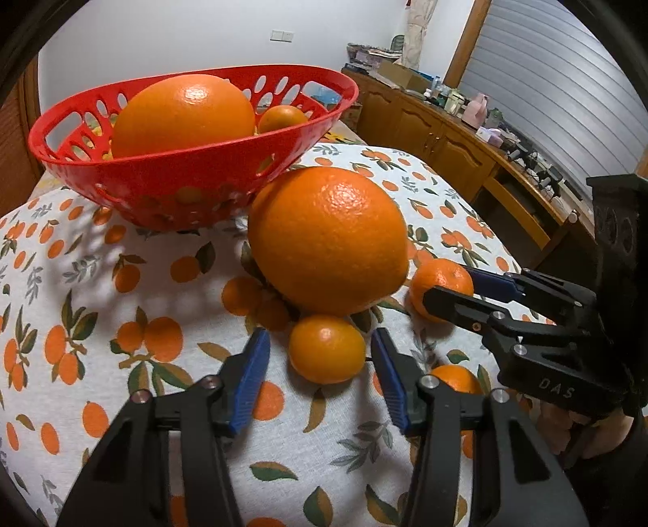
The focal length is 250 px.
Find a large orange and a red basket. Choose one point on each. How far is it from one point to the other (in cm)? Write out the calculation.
Large orange: at (327, 235), depth ≈ 9.8 cm
Red basket: at (192, 187), depth ≈ 9.5 cm
Difference in the image plane ≈ 6.3 cm
Depth difference = 9.8 − 9.5 = 0.3 cm
Total distance = √(difference in the image plane² + depth difference²) = √(6.3² + 0.3²) = 6.3 cm
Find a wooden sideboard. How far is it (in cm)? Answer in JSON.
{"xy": [395, 119], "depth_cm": 137.4}
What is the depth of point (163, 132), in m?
0.08
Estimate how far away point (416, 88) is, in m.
1.26
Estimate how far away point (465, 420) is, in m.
0.06
